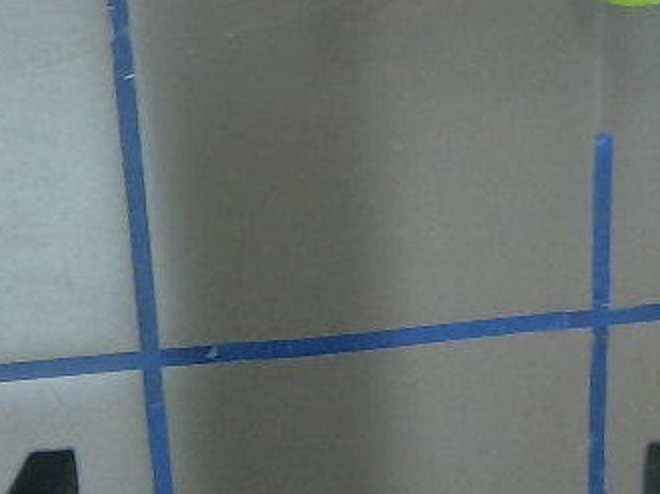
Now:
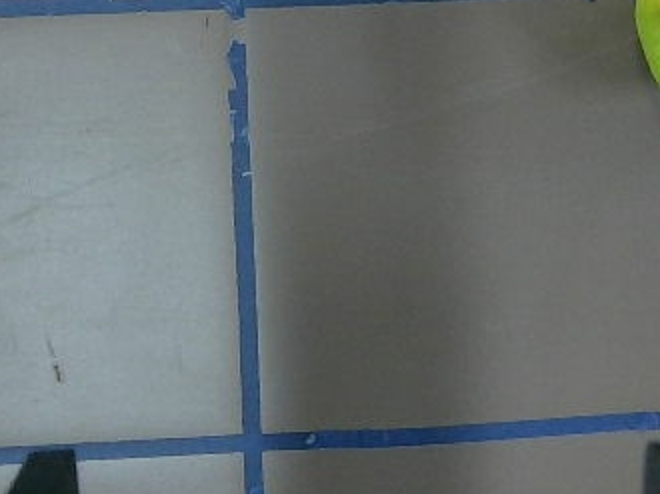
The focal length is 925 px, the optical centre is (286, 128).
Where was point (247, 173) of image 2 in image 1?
[129, 75]
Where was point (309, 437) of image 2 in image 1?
[210, 350]
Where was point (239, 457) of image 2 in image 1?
[137, 374]
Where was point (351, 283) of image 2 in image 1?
[247, 190]
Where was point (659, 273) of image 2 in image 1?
[570, 170]
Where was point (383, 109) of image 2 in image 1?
[277, 2]
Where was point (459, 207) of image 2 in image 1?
[361, 107]
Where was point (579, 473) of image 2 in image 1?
[486, 374]
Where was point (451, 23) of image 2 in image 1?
out of view
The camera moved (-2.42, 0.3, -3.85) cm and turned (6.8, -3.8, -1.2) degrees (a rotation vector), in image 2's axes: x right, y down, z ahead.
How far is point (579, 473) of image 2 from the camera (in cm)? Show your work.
Match in image 1: (486, 374)
Lens distortion: small
Corrected for the turn = (486, 374) rotated by (-6.8, 3.8, 1.2) degrees = (554, 507)
Disparity in y = 507 - 473 = 34 px
Pixels from centre = 507 - 128 = 379 px
Depth = (focal length × move down - pixels from centre × move ahead) / disparity = (925 × 0.3 - 379 × (-3.85)) / 34 = (277.5 - (-1459.15)) / 34 = 1736.65 / 34 = 51.1 cm
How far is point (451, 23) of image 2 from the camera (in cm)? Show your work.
Match in image 1: out of view, so can't triangulate
Estimated depth ≈ 47.9 cm
